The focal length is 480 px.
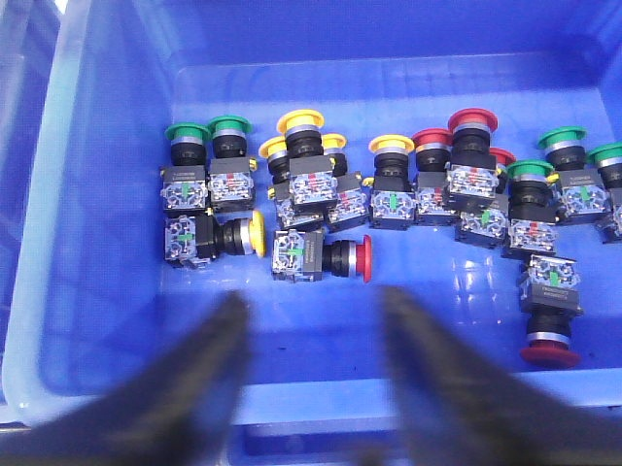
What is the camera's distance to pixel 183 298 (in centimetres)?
37.3

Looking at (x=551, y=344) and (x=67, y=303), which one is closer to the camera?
(x=67, y=303)

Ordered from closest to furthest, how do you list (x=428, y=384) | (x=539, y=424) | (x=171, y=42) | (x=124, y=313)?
(x=539, y=424), (x=428, y=384), (x=124, y=313), (x=171, y=42)

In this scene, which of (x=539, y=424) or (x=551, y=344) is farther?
(x=551, y=344)

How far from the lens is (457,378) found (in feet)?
0.252

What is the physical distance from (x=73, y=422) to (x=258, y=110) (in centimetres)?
39.6

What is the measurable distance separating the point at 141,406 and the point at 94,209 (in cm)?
23.0

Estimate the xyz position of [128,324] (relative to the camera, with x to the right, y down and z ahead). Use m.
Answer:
(-0.118, 0.073, 0.310)

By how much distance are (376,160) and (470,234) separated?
9.6cm

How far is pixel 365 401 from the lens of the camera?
0.202 metres

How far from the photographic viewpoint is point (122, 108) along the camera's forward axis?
0.321m

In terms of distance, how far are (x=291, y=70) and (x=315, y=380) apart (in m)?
0.279

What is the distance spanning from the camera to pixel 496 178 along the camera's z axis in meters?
0.356

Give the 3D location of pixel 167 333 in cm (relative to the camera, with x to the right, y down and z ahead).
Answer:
(-11.0, 9.3, 36.4)

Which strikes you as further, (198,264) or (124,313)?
(198,264)

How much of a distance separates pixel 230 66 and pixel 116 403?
16.65 inches

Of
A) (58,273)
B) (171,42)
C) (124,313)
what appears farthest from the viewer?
(171,42)

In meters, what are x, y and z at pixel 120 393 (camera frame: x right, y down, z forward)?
(-0.028, 0.027, 0.071)

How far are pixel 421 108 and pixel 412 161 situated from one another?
6.1cm

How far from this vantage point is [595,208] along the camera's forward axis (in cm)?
37.3

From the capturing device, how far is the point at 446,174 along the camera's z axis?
369 mm

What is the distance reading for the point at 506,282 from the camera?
14.97 inches

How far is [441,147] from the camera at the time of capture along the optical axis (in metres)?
0.397
